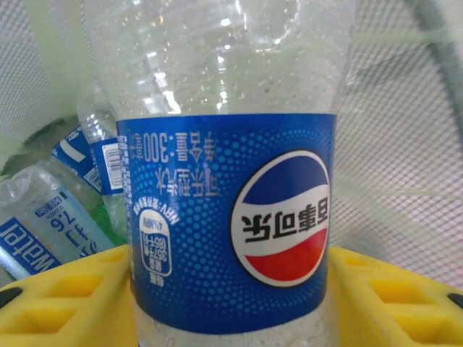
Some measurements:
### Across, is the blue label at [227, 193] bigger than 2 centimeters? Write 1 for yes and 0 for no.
1

